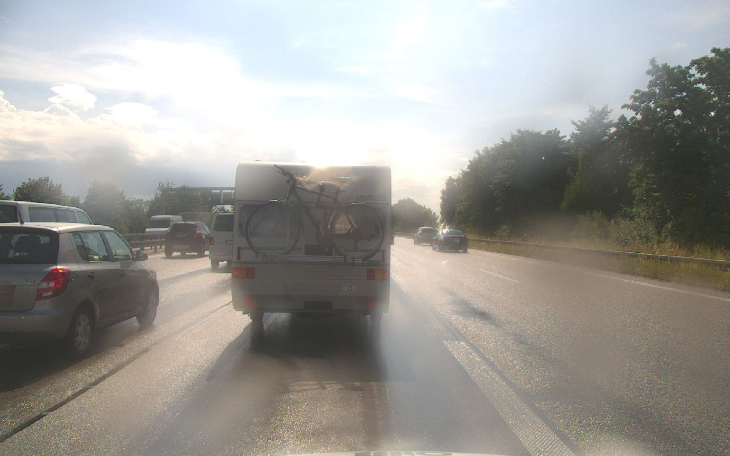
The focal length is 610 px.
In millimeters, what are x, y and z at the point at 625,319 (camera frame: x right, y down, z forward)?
(4386, 1564, 10571)

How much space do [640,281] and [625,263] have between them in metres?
4.31

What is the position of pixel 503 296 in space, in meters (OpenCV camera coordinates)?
(3.03, 1.58, 14.03)

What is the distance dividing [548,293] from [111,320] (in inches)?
405

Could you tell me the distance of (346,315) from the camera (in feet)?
27.7

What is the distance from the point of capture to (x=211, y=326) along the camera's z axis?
9.37 meters

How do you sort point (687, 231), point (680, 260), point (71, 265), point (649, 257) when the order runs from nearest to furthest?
point (71, 265) < point (680, 260) < point (649, 257) < point (687, 231)

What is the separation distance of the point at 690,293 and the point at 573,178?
27970 millimetres

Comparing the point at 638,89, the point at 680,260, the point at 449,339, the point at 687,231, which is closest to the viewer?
the point at 449,339

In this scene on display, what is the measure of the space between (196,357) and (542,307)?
24.4 feet

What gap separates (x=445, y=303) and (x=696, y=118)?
62.7 ft

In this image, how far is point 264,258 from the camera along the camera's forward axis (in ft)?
25.3

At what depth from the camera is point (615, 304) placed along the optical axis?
42.3 feet

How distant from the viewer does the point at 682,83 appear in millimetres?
26037

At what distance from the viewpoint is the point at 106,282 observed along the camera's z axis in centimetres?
745

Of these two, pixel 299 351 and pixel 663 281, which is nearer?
pixel 299 351

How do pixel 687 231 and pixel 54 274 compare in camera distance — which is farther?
pixel 687 231

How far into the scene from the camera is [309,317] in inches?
330

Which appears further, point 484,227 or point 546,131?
point 484,227

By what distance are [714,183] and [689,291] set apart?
381 inches

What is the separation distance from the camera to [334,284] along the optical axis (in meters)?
8.05

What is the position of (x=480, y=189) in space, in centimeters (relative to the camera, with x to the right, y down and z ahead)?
(1173, -360, 6584)

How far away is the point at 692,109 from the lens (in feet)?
82.8
